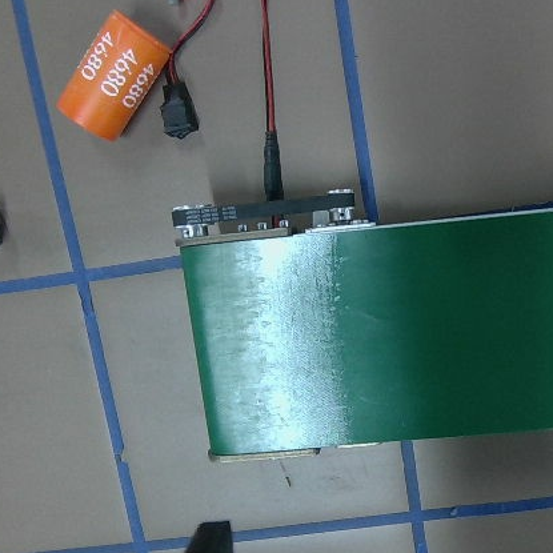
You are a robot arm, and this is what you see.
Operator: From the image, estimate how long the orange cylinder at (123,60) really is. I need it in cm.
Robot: about 7.9 centimetres
